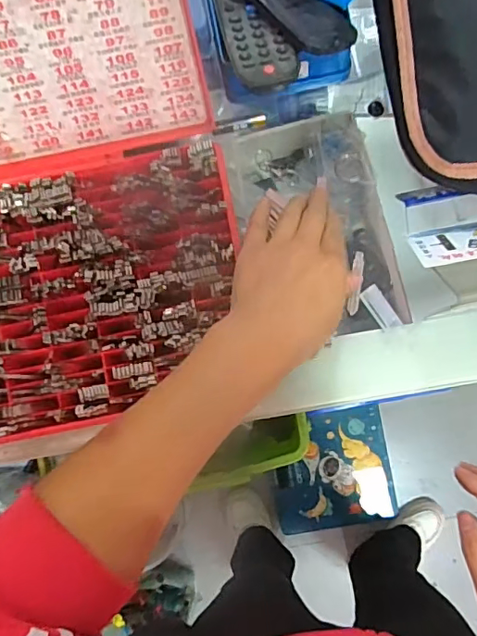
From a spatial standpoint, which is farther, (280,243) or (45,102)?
(45,102)

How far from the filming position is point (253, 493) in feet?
3.909

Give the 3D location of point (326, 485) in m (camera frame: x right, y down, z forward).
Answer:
(0.209, 0.399, 1.179)

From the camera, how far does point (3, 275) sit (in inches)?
15.08

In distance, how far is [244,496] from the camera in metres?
1.173

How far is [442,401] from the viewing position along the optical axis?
1232 mm

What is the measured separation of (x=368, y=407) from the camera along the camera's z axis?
1.184 meters

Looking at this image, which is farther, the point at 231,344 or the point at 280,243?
the point at 280,243

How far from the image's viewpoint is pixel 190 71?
0.387 meters

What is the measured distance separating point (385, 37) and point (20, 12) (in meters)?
0.251

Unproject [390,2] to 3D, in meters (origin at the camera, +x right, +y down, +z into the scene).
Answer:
(0.111, -0.224, 0.387)

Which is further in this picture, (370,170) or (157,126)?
(370,170)

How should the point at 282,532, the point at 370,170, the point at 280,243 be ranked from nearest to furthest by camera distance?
the point at 280,243, the point at 370,170, the point at 282,532

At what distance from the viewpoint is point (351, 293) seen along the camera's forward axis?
397mm

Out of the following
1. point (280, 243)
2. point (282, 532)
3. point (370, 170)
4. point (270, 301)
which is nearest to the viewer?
point (270, 301)

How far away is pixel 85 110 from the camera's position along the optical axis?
0.397 meters

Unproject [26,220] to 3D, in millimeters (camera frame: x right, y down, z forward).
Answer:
(-148, -66, 385)

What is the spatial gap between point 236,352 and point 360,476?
993 mm

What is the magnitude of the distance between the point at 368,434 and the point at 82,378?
941mm

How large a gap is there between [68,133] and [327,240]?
20.7 centimetres

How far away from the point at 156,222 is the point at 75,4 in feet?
0.485

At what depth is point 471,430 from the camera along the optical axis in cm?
121.7

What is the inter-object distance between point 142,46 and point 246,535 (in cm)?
99.7
